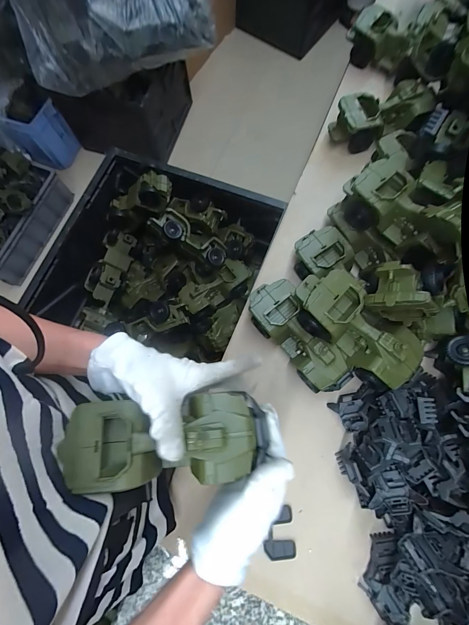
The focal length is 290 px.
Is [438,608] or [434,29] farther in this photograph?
[434,29]

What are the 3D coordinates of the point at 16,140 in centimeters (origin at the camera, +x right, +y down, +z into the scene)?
(-94.8, -74.6, 127.8)

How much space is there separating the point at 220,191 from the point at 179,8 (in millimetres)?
826

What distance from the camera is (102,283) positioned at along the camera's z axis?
701mm

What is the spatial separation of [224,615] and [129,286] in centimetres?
61.9

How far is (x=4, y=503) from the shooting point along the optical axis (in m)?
0.18

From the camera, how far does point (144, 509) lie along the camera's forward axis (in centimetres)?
35.9

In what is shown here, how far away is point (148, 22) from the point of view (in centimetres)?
89.8

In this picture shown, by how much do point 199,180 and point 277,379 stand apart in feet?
1.48

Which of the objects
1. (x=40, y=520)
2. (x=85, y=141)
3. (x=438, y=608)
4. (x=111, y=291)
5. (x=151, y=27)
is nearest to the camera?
(x=40, y=520)

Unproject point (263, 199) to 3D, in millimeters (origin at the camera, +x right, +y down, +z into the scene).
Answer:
(62, -242, 632)

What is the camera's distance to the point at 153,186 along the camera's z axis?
612 mm

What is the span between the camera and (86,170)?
4.716 feet

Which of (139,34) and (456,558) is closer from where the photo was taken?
(456,558)

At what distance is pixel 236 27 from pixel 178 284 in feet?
6.01

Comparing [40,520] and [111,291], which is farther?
[111,291]

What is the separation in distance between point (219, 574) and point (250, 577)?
222 millimetres

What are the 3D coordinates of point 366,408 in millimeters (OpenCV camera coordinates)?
(201, 145, 446)

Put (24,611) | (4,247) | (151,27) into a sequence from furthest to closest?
1. (4,247)
2. (151,27)
3. (24,611)

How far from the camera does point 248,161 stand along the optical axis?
1.74 m

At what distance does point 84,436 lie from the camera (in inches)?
10.66

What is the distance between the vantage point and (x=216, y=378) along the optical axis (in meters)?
0.32

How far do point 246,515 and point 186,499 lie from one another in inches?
9.05
